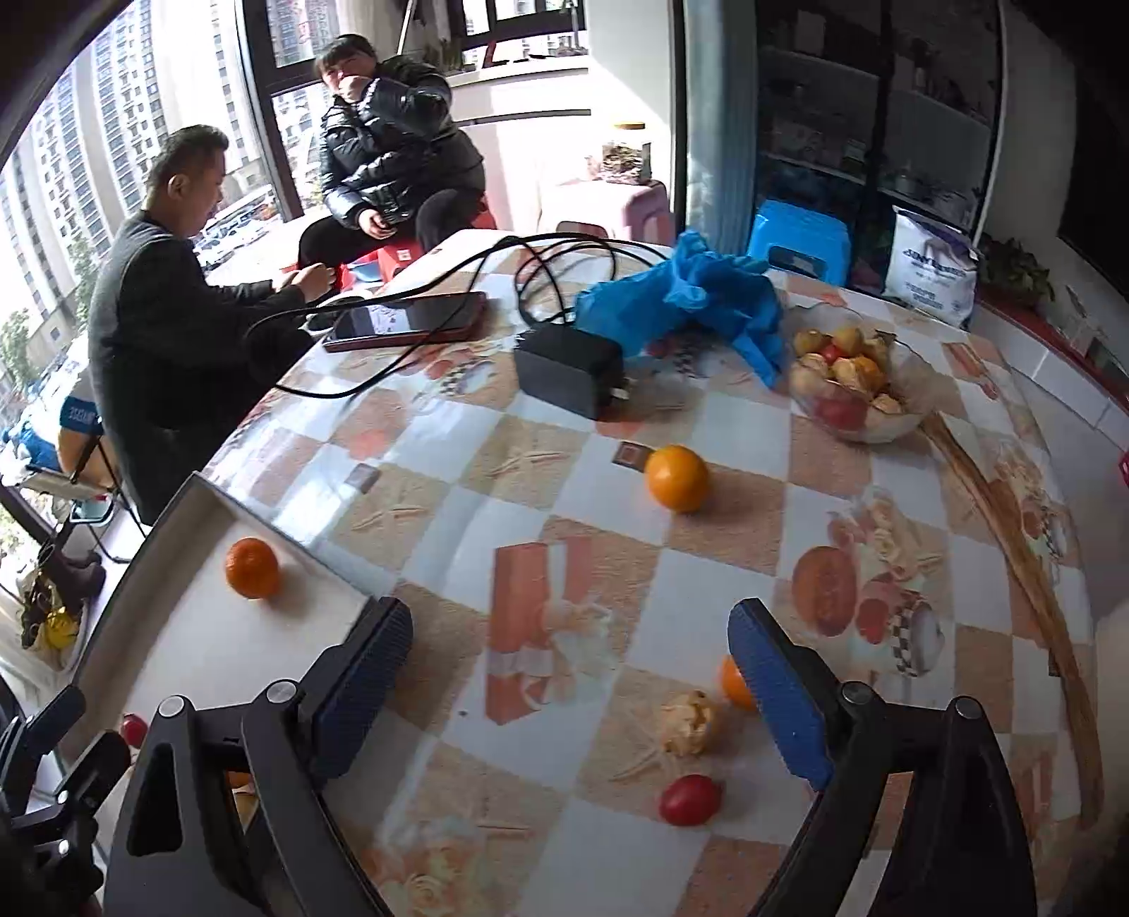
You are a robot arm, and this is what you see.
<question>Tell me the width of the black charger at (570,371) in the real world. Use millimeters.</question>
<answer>The black charger at (570,371) measures 71 mm across.</answer>
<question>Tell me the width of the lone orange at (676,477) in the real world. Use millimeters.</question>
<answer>The lone orange at (676,477) measures 36 mm across.</answer>
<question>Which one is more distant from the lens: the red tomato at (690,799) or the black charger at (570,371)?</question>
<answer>Of the red tomato at (690,799) and the black charger at (570,371), the one with the larger depth is the black charger.</answer>
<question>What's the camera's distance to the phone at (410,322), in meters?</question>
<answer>Measured from the camera, the phone at (410,322) is 0.362 m away.</answer>
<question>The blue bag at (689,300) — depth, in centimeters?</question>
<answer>The depth of the blue bag at (689,300) is 26.9 cm.</answer>
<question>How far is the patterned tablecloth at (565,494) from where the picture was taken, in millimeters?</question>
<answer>The z-distance from the camera to the patterned tablecloth at (565,494) is 243 mm.</answer>
